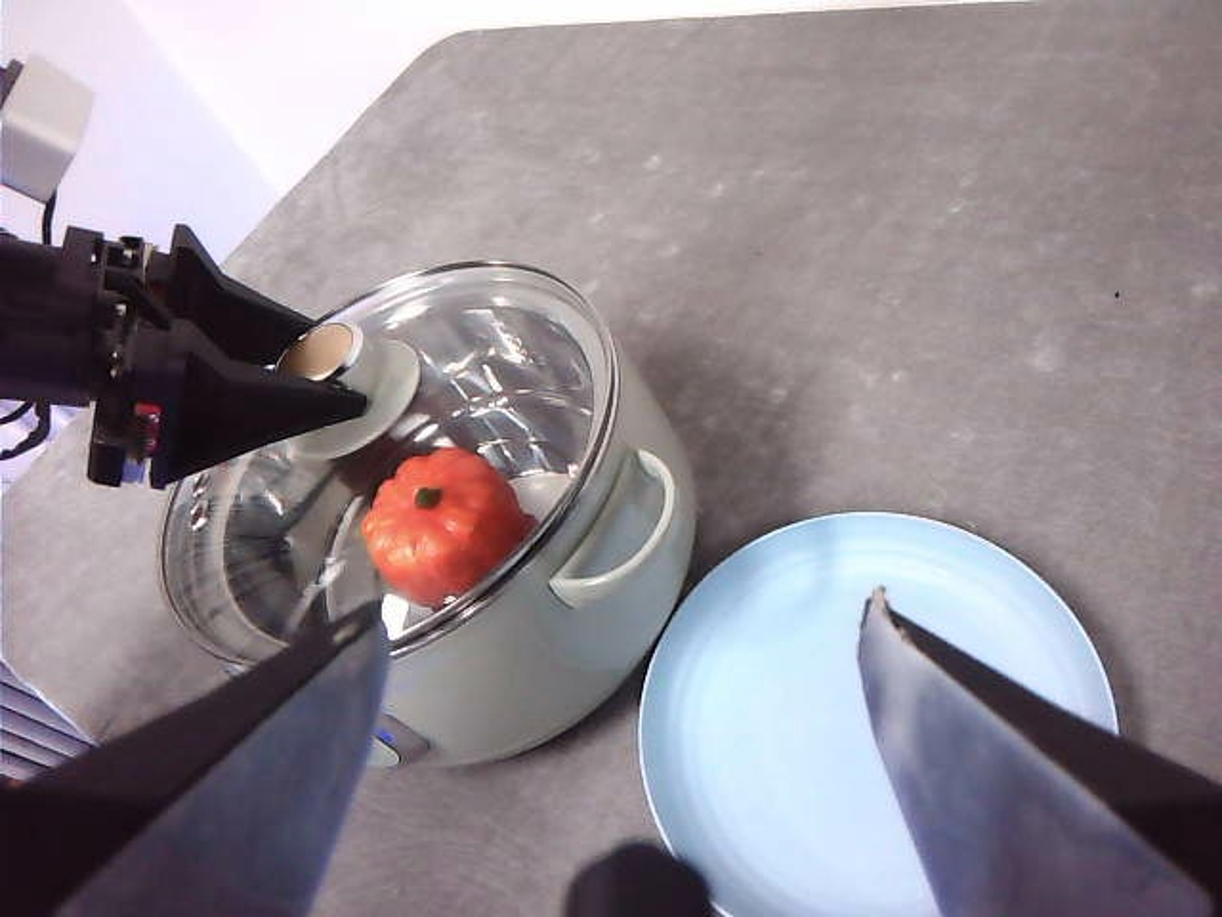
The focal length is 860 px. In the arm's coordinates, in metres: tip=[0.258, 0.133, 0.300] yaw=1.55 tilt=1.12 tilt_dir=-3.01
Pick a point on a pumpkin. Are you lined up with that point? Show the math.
Pumpkin: pixel (443, 526)
Where the gripper would land if lowered straight down: below the picture
Gap right in the picture ~ -0.145 m
Gap up in the picture ~ 0.175 m
Picture right, in the arm's axes = (cos(yaw), sin(yaw)) = (cos(1.55), sin(1.55)) = (0.021, 1.000)
Picture up, in the arm's axes = (-sin(yaw), cos(yaw)) = (-1.000, 0.021)
Move = gap right * picture right + gap up * picture up = -0.145 * (0.021, 1.000) + 0.175 * (-1.000, 0.021) = (-0.178, -0.141) m
Goal = tip + move = (0.258, 0.133) + (-0.178, -0.141) = (0.080, -0.008) m
Length of the move = sqrt((-0.178)**2 + (-0.141)**2) = 0.227 m
Lined up (within 0.02 m)? 0.227 >= 0.02, so no
